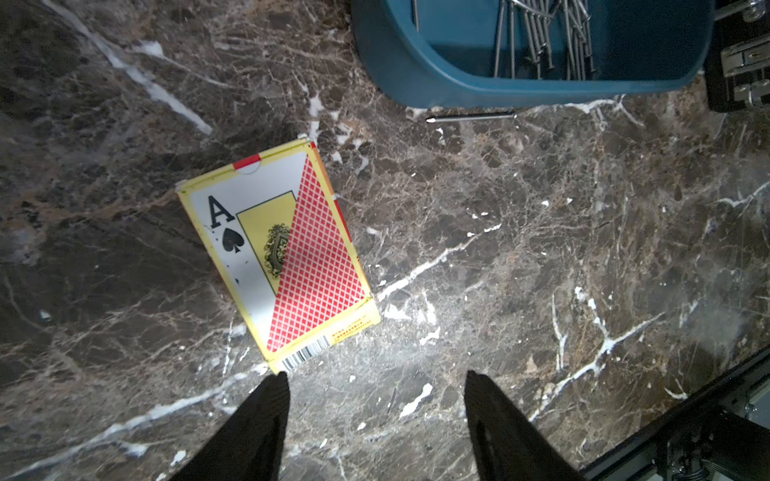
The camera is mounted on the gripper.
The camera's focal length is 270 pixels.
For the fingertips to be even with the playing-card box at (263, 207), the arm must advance 6 centimeters.
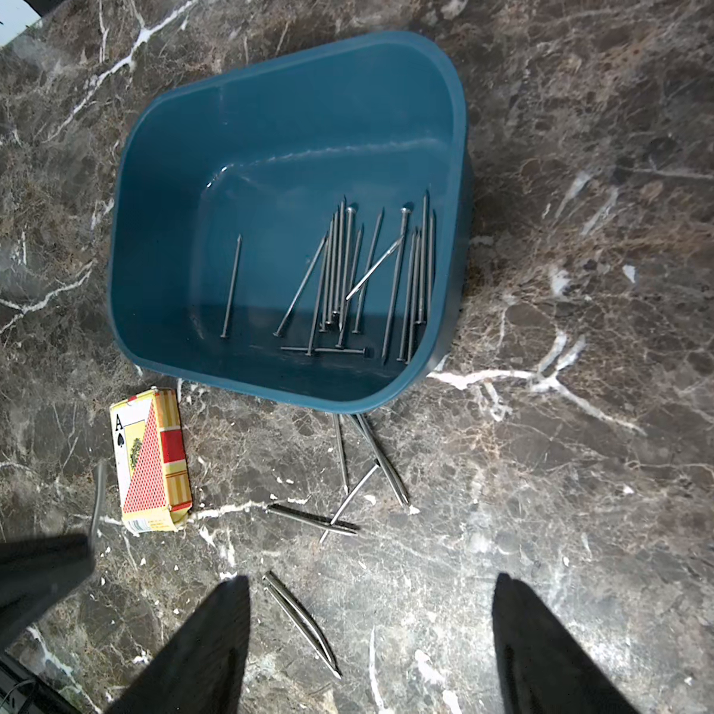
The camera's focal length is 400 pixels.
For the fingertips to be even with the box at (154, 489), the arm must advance 18 centimeters.
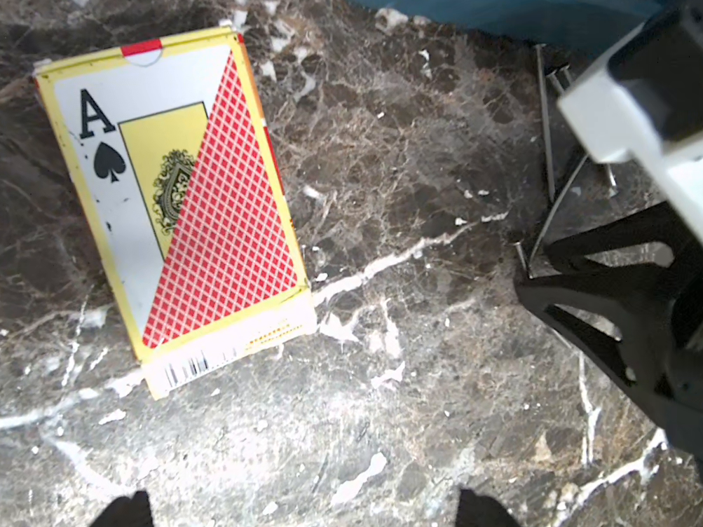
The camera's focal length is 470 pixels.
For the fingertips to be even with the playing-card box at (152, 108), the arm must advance 9 centimeters.
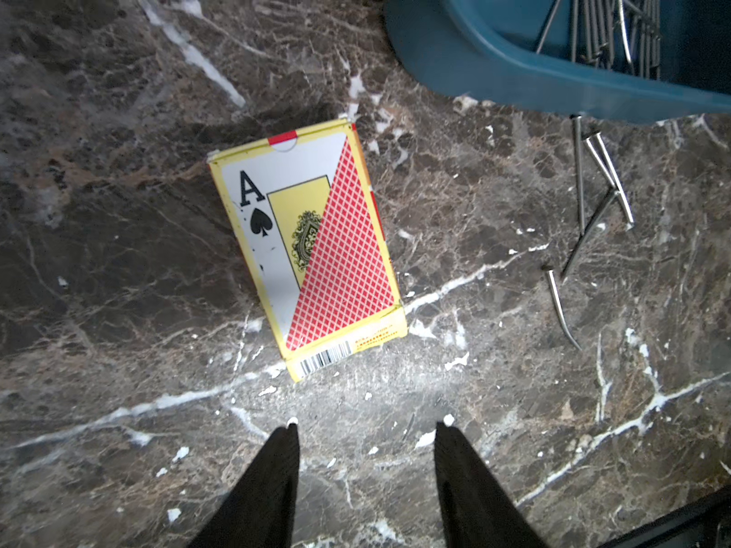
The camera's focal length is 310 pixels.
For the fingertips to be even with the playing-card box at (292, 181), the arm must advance 8 centimeters.
